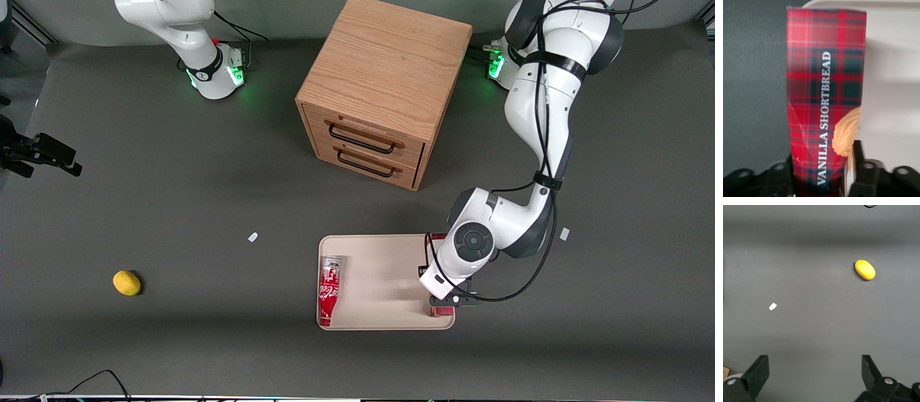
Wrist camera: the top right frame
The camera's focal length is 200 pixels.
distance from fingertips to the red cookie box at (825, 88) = 7.9 cm
